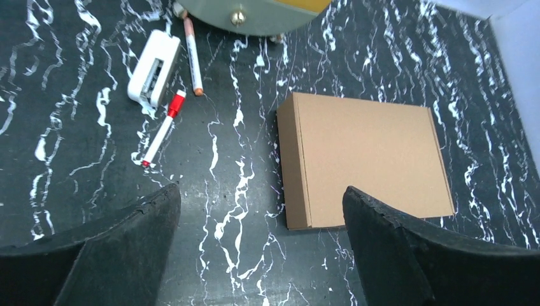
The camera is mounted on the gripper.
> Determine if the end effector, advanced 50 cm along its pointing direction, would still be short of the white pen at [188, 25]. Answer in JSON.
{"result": false}
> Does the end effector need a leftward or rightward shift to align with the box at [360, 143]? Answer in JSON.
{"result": "right"}
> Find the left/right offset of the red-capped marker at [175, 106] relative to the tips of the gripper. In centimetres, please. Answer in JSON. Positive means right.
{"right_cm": -11.6}
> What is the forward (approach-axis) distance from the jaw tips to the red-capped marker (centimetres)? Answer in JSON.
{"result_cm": 20.1}
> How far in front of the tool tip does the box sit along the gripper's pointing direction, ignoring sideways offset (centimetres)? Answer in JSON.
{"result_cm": 18.2}
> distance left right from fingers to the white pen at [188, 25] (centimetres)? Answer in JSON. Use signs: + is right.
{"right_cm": -11.2}
